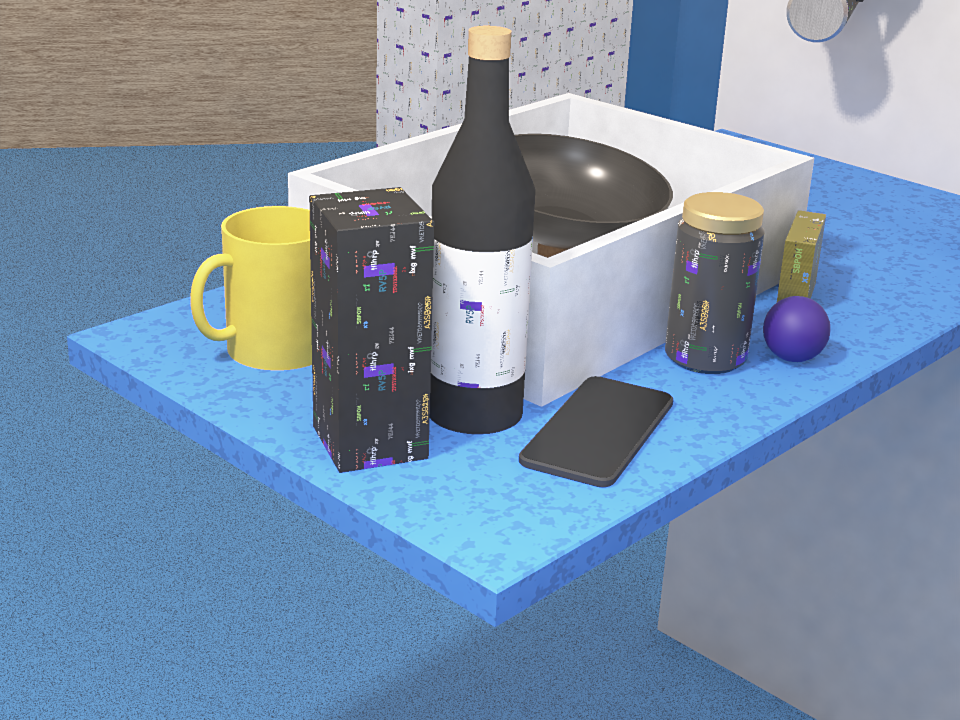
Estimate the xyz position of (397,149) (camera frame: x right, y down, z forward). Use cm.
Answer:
(-7.8, -19.8, 132.4)

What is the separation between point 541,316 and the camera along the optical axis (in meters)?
1.093

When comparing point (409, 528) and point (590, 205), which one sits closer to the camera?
point (409, 528)

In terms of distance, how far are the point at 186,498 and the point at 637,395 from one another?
60.17 inches

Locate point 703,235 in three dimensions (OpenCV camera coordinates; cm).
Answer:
(18.0, -10.0, 113.6)

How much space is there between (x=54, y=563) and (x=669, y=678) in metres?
1.011

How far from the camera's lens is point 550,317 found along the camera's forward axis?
3.586 feet

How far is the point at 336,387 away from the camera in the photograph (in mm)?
994

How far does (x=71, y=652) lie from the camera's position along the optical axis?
2.101 meters

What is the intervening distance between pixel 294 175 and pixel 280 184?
9.263 feet

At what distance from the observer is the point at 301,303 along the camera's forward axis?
1145 mm

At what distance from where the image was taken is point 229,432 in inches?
42.16

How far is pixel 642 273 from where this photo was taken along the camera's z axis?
117.5 centimetres

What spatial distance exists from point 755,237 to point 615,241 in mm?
115

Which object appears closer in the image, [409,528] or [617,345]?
[409,528]

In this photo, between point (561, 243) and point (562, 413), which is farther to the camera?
point (561, 243)

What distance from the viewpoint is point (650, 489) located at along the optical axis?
3.333 ft
